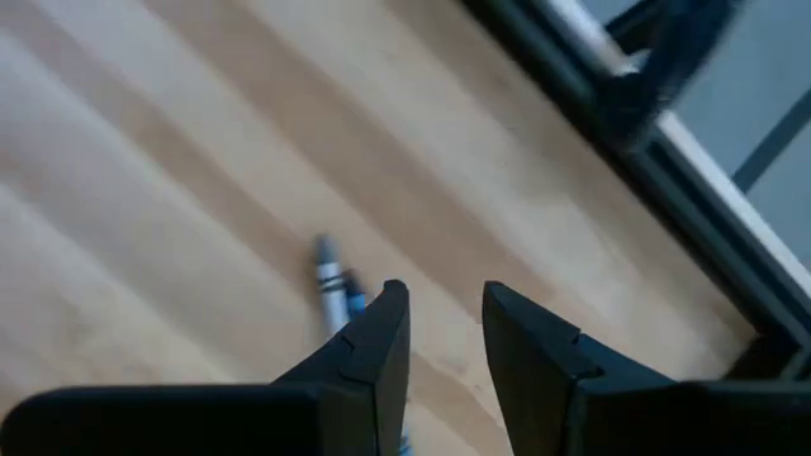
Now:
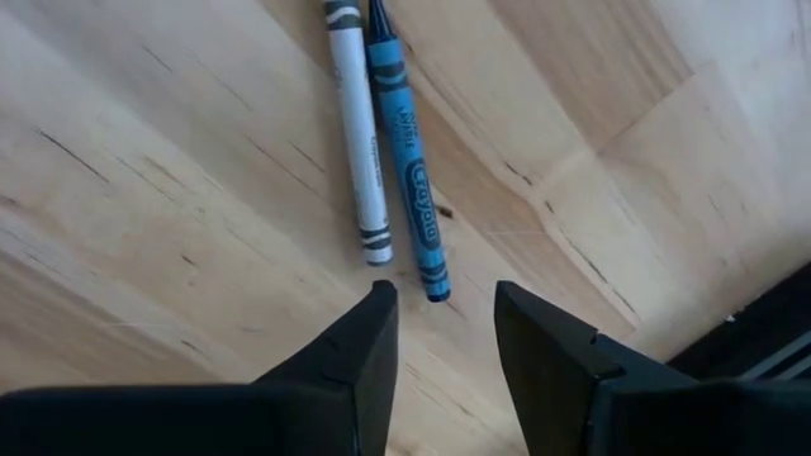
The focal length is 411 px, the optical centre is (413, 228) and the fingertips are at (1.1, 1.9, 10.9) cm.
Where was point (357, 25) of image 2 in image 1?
[342, 289]
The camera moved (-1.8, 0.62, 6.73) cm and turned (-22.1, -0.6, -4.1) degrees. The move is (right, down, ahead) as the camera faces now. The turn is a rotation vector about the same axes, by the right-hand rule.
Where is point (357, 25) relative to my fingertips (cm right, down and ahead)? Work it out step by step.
In image 1: (342, 289)
Lens distortion: small
With the camera's turn undone = (342, 289) rotated by (22.1, 0.6, 4.1) degrees = (347, 123)
Parallax in y = 123 - 25 = 98 px
Pixels from centre = 123 - 228 = -105 px
Depth = (focal length · move down - pixels from centre · move ahead) / parallax = (411 · 0.62 - (-105) · 6.73) / 98 = (254.82 - (-706.65)) / 98 = 961.47 / 98 = 9.8 cm
Right of the camera = (x - centre x) · depth / focal length = (357 - 413) · 9.8 / 411 = -1.3 cm
Down from the camera = (y - centre y) · depth / focal length = (25 - 228) · 9.8 / 411 = -4.8 cm
Offset = (right, down, depth) - fingertips = (-1.3, -4.8, 9.8) - (1.1, 1.9, 10.9) = (-2.4, -6.7, -1.1) cm
Between the fingers? no
